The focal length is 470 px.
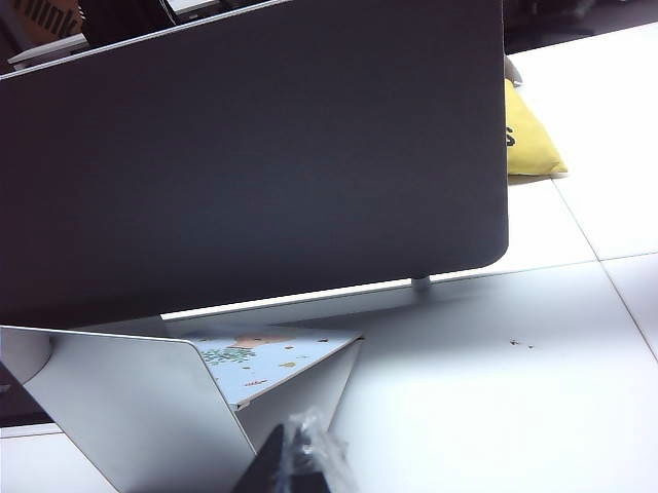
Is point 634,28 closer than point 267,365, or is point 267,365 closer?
point 267,365

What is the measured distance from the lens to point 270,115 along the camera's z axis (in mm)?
425

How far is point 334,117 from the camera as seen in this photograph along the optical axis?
1.382 ft

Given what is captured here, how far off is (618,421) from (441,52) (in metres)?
0.344

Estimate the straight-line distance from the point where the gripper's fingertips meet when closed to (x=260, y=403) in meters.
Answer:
0.424

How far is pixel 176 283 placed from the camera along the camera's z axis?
0.578 meters

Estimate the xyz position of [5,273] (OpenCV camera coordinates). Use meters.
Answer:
(-0.404, 0.035, 0.576)

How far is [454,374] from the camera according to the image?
0.477 m

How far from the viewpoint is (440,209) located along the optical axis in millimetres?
483

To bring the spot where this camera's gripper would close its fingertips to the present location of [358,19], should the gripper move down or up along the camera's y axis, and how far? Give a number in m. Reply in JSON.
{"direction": "up", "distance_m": 0.214}

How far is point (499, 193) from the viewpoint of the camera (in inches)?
18.47

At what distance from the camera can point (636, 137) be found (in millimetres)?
722

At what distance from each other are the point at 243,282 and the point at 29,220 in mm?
244

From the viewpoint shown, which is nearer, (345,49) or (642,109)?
(345,49)

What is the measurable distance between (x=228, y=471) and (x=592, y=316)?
15.21 inches

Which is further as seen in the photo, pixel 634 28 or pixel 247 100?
pixel 634 28

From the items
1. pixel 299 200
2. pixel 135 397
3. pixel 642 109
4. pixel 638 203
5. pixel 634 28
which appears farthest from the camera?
pixel 634 28

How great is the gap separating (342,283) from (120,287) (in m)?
0.277

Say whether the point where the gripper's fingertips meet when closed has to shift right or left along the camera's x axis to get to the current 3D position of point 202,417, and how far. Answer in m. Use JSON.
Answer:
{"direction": "left", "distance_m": 0.080}

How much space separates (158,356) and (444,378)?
11.73 inches

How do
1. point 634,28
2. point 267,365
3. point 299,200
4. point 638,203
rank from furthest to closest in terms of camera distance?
point 634,28, point 638,203, point 299,200, point 267,365

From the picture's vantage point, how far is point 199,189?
1.595 feet

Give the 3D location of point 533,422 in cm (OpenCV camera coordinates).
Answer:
(17.6, 15.8, 41.9)

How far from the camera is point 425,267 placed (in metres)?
0.538

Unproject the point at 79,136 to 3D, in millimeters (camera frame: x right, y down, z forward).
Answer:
(-246, -105, 452)

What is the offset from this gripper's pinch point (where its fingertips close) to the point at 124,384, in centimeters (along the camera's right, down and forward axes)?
(-13.5, 5.8, 22.6)

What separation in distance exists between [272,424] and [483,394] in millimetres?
209
